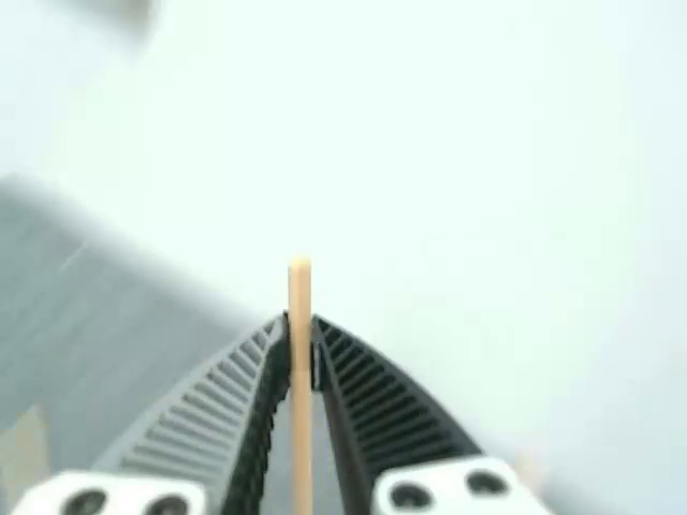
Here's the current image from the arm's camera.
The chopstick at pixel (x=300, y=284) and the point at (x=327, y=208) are 345 mm apart.
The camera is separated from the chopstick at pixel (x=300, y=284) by 129 mm.
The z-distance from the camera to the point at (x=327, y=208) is 470 mm.
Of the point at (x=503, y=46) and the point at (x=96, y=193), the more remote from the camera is the point at (x=96, y=193).
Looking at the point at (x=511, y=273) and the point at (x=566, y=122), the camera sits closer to the point at (x=566, y=122).
